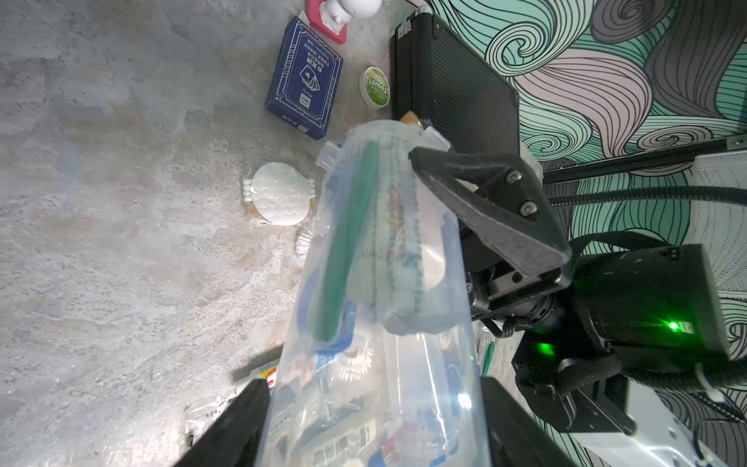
the dark-blue card box @ (302, 80) actual length	9.4 cm.
the dark-blue card box @ (302, 80) width	6.4 cm.
range the table @ (102, 242) to the dark-blue card box @ (302, 80)	20.5 cm.
closest between the dark-blue card box @ (302, 80) and the table @ (102, 242)	The table.
